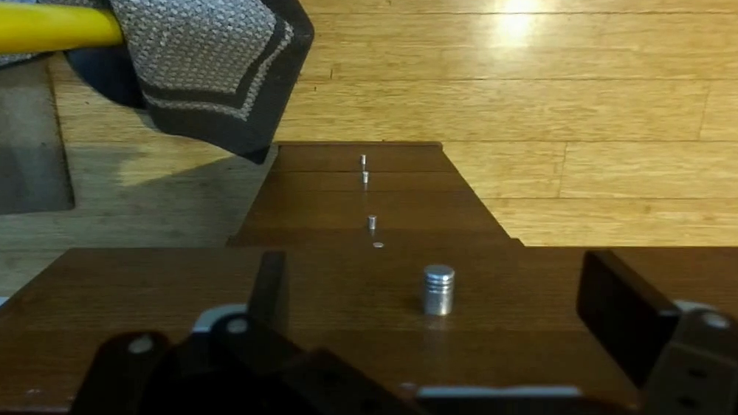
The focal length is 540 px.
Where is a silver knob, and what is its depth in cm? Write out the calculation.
Pixel: (438, 291)
Edges: (438, 316), (440, 265)
Size in pixels = √((440 − 438)² + (316 − 265)²) = 51 px
Actual size ≈ 1.9 cm
Distance from the camera = focal length × actual size / size in pixels = 540 × 1.9 / 51 = 20.1 cm
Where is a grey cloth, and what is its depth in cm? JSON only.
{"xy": [197, 38], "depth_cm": 99.0}
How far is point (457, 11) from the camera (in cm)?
111.7
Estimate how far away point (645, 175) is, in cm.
122.3
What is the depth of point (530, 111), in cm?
118.0
